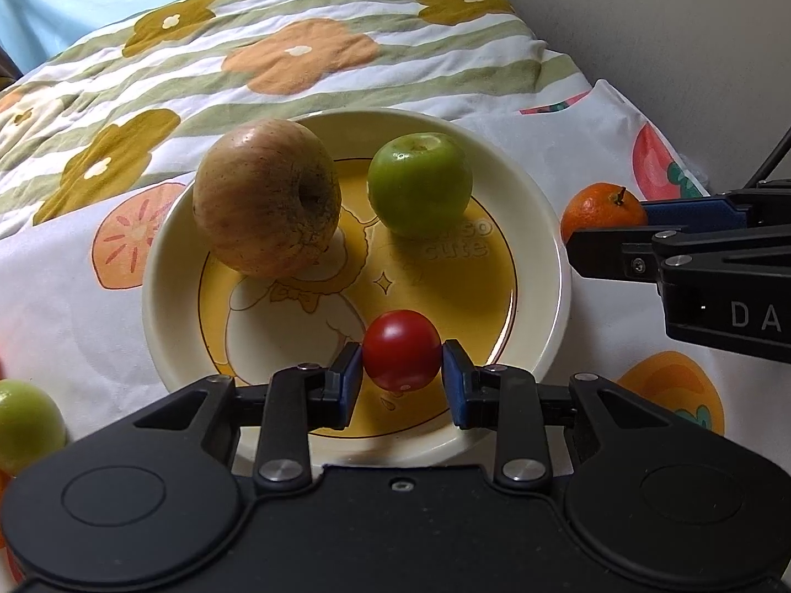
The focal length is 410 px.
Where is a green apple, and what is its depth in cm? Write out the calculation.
Position in the image: (420, 173)
Edges: (420, 133), (420, 238)
Size in pixels = 238 - 133 = 105 px
Physical size ≈ 5.2 cm
Depth = focal length × physical size / size in pixels = 410 × 5.2 / 105 = 20.3 cm
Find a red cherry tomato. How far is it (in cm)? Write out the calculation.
Position in the image: (402, 354)
Edges: (401, 310), (401, 391)
Size in pixels = 391 - 310 = 81 px
Physical size ≈ 3.0 cm
Depth = focal length × physical size / size in pixels = 410 × 3.0 / 81 = 15.2 cm
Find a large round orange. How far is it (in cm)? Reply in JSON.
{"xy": [601, 206], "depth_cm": 14.5}
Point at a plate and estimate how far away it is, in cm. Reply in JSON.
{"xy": [491, 283], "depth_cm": 20.1}
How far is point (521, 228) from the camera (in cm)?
20.5
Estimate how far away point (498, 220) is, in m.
0.22
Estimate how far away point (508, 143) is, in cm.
27.4
